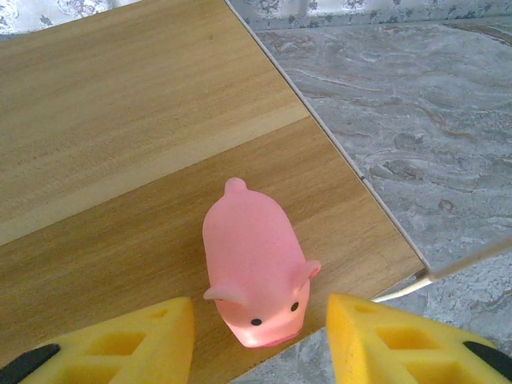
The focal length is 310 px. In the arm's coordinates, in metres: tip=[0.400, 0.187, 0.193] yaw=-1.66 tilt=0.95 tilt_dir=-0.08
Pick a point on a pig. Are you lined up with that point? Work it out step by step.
Pig: pixel (256, 268)
Spot straight below the gripper: (260, 310)
Gap right in the image ≈ -0.001 m
Gap up in the image ≈ 0.007 m
Image right, in the arm's axes = (cos(yaw), sin(yaw)) = (cos(-1.66), sin(-1.66)) = (-0.089, -0.996)
Image up, in the arm's axes = (-sin(yaw), cos(yaw)) = (0.996, -0.089)
Move = gap right × image right + gap up × image up = -0.001 × (-0.089, -0.996) + 0.007 × (0.996, -0.089) = (0.007, 0.000) m
Goal = tip + move = (0.400, 0.187) + (0.007, 0.000) = (0.407, 0.187) m
Distance to move = √(0.007² + 0.000²) = 0.007 m
Lined up (within 0.02 m)? 0.007 < 0.02, so yes
